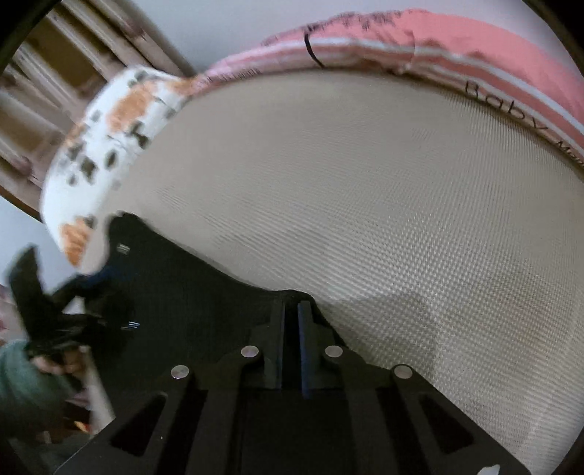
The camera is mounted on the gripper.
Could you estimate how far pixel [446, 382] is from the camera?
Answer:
9 cm
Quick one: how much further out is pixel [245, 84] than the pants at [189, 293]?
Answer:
19 cm
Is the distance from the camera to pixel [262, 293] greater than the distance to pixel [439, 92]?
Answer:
no
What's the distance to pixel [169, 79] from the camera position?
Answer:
44 cm
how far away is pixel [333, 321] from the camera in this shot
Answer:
13 cm
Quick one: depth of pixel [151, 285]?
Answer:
15 cm
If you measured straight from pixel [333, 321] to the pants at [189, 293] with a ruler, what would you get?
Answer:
10 cm
